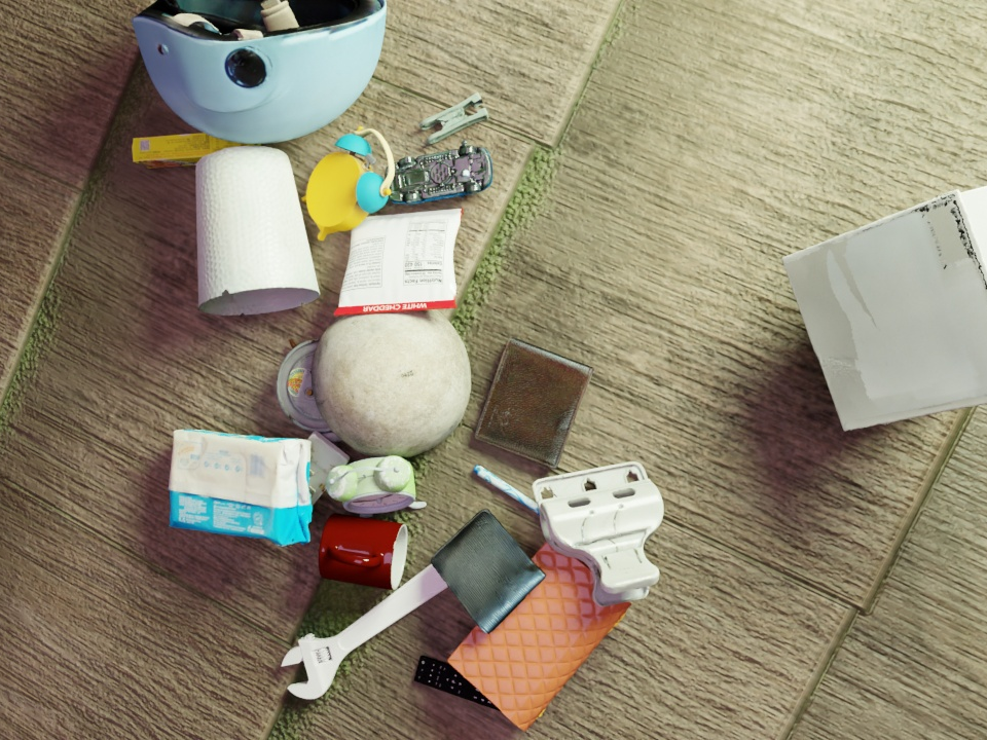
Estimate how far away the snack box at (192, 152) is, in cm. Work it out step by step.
Endpoints: (131, 153), (239, 145)
Physical span ≈ 12.7 cm
Span in the image = √((239 − 131)² + (153 − 145)²) = 108 px
Focal length ≈ 940 px
Depth = focal length × physical span ÷ span in the image = 940 × 12.7 ÷ 108 = 110.5 cm
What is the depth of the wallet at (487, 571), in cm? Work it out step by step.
Endpoints: (455, 535), (517, 606)
Physical span ≈ 10.0 cm
Span in the image = √((517 − 455)² + (606 − 535)²) = 94 px
Depth = focal length × physical span ÷ span in the image = 940 × 10.0 ÷ 94 = 100.0 cm
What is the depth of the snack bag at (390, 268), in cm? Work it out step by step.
Endpoints: (341, 287), (456, 287)
Physical span ≈ 12.6 cm
Span in the image = 456 − 341 = 115 px
Depth = focal length × physical span ÷ span in the image = 940 × 12.6 ÷ 115 = 103.0 cm
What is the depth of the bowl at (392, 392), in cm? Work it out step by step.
Endpoints: (313, 383), (471, 383)
Physical span ≈ 16.8 cm
Span in the image = 471 − 313 = 158 px
Depth = focal length × physical span ÷ span in the image = 940 × 16.8 ÷ 158 = 99.9 cm
